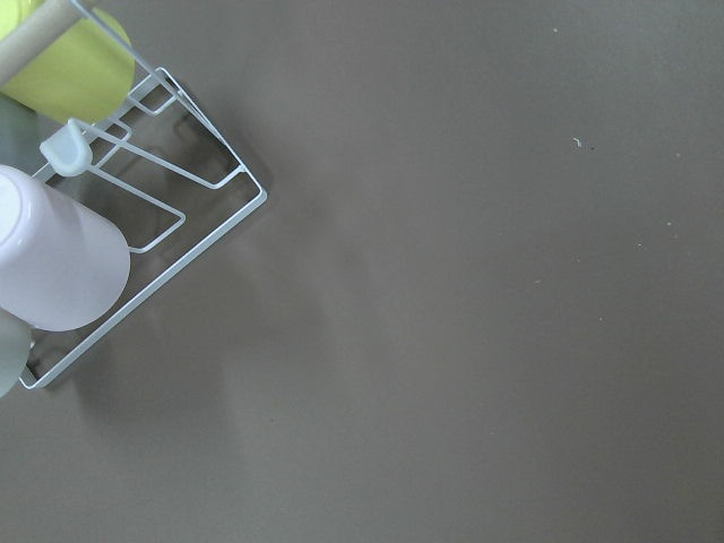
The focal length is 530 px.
(1) How far is point 663,34 from me, looking through this camera?
A. 87.6 cm B. 38.2 cm C. 57.8 cm D. 25.2 cm
Solution: B
(2) the depth at point 119,493?
A. 20.3 cm B. 10.7 cm C. 38.3 cm
Solution: C
(3) Next, the distance between point 628,151 and point 694,19.
A. 22.3 cm B. 11.0 cm C. 45.1 cm
Solution: B
